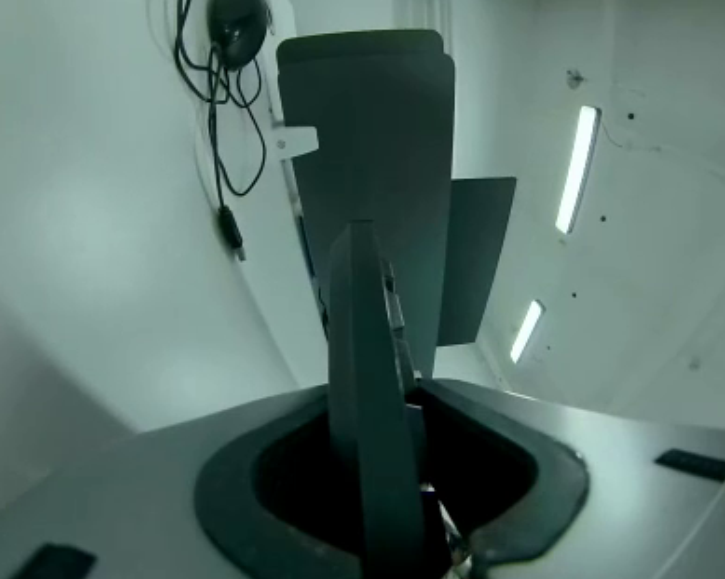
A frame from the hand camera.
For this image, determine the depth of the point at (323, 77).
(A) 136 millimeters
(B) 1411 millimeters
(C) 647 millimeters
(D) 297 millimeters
D
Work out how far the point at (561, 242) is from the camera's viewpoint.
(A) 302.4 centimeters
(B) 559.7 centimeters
A
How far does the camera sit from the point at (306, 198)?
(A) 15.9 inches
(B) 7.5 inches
A
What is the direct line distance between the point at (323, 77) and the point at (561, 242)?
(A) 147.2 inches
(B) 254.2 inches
A
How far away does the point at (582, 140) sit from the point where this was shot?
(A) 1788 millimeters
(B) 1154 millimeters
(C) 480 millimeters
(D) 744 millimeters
A
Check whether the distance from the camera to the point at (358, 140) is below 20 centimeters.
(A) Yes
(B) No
B
